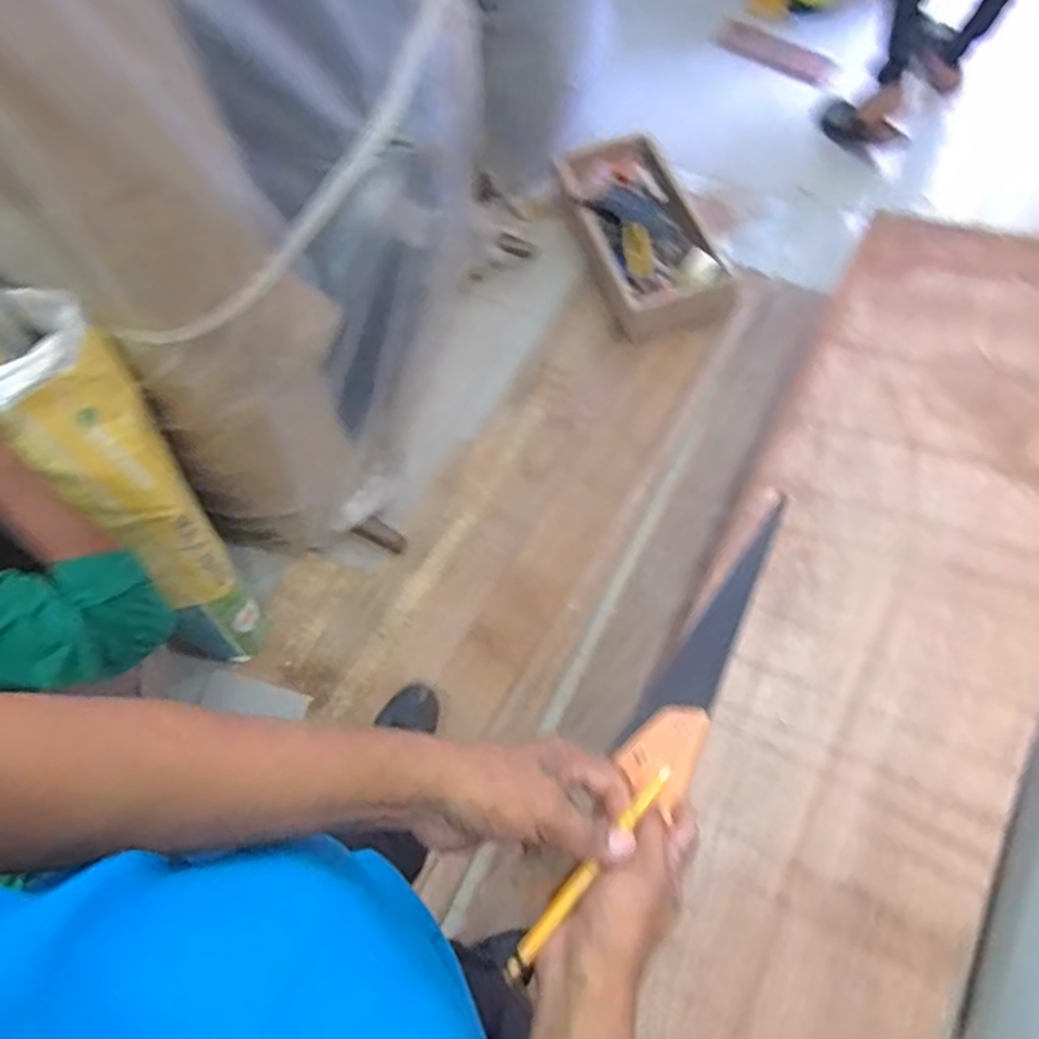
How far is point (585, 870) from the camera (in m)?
0.456
